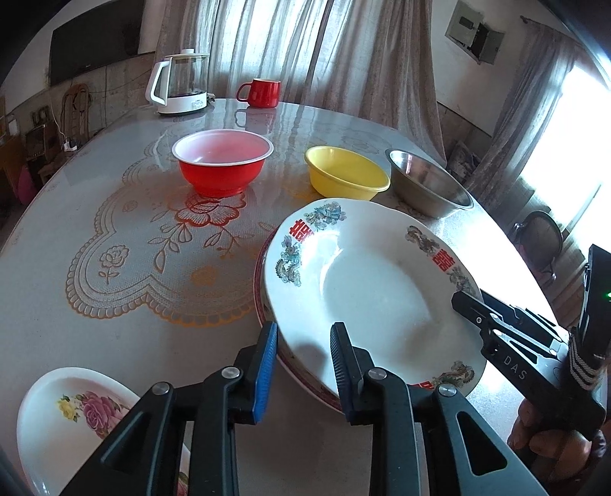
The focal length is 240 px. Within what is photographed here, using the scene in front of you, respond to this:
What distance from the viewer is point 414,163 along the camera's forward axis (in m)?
0.361

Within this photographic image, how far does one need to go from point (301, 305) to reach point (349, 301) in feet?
0.161

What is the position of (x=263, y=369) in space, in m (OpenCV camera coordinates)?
(-0.016, 0.040, 0.084)

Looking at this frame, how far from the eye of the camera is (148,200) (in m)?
0.221

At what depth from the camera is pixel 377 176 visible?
0.993ft

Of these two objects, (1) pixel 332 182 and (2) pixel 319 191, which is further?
(2) pixel 319 191

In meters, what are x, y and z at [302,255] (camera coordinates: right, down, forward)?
(-0.001, -0.009, 0.184)

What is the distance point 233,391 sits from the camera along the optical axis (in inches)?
2.78

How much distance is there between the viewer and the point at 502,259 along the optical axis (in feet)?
1.109

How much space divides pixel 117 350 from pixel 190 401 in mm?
108

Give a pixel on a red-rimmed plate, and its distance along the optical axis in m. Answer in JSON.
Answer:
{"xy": [264, 305], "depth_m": 0.136}

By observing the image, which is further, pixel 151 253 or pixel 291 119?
pixel 291 119

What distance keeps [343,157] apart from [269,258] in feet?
0.794

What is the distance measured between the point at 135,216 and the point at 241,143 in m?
0.161

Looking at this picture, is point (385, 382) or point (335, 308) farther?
point (335, 308)

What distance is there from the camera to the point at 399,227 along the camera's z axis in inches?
8.98

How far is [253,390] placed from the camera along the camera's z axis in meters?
0.071

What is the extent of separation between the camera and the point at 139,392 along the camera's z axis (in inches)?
4.30
